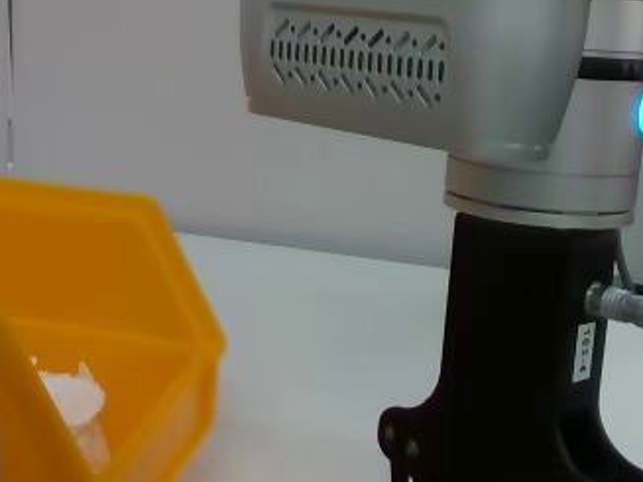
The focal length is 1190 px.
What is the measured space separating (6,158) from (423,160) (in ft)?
1.001

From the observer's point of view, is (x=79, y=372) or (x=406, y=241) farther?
(x=406, y=241)

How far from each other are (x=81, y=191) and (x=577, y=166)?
272 millimetres

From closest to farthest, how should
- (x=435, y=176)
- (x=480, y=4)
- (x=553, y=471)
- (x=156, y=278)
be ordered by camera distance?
(x=480, y=4)
(x=553, y=471)
(x=156, y=278)
(x=435, y=176)

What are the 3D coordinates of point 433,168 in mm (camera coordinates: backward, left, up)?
(-819, -77, 50)

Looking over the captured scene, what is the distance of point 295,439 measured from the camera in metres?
0.566

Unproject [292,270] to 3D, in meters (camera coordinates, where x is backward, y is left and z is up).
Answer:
(-0.786, 0.019, -0.019)

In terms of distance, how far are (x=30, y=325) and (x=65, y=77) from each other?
0.370m

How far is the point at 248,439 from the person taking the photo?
563 millimetres

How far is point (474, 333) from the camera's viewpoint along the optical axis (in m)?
0.313

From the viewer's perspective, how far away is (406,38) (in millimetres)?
279

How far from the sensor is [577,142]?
282mm

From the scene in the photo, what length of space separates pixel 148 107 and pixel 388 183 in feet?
0.585

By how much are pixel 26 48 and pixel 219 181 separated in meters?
0.167

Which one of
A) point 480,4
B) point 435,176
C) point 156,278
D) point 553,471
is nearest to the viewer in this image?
point 480,4

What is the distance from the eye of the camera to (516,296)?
0.303 metres

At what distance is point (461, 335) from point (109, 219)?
0.223 metres

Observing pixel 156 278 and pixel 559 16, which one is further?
pixel 156 278

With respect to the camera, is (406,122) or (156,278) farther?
(156,278)

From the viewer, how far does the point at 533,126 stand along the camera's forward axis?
0.273 m

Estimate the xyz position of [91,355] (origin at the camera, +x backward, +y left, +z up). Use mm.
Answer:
(-512, 98, -49)

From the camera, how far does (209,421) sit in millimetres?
503

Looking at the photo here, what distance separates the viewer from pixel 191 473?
530mm
